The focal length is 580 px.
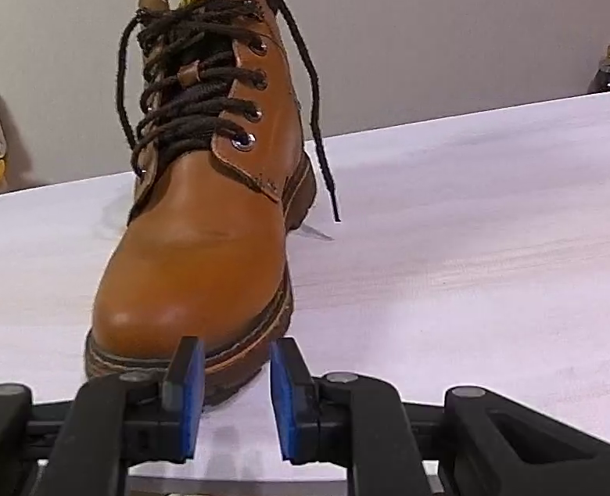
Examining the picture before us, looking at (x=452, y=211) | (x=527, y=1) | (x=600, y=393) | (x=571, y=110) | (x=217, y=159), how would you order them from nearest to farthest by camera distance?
(x=600, y=393) < (x=217, y=159) < (x=452, y=211) < (x=571, y=110) < (x=527, y=1)

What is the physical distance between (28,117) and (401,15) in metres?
1.507

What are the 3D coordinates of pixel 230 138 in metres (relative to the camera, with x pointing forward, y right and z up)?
(0.315, -0.041, 0.060)

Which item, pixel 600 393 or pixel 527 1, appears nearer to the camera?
pixel 600 393

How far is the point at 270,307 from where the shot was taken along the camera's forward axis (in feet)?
0.963

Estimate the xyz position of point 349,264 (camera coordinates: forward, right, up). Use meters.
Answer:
(0.373, 0.029, -0.011)

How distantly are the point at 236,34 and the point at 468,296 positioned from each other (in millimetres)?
201

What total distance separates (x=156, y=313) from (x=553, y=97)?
2028 millimetres

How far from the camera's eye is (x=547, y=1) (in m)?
1.764

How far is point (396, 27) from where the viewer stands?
1.863m

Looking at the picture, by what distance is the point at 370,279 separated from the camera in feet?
1.171

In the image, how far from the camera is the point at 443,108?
200.3 cm

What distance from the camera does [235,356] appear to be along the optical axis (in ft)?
0.893

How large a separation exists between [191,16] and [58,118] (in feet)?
6.739

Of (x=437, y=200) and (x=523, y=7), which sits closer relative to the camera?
(x=437, y=200)

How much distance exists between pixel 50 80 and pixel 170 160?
6.659ft

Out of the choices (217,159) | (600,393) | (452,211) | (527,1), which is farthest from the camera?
(527,1)

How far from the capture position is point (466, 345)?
0.296 metres

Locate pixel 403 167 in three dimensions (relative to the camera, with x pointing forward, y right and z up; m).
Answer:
(0.473, 0.082, 0.065)

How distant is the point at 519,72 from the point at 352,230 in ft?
5.838

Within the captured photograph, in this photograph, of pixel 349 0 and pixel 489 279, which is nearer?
pixel 489 279

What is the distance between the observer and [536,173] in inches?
16.64

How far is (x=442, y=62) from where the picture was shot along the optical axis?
6.283 feet
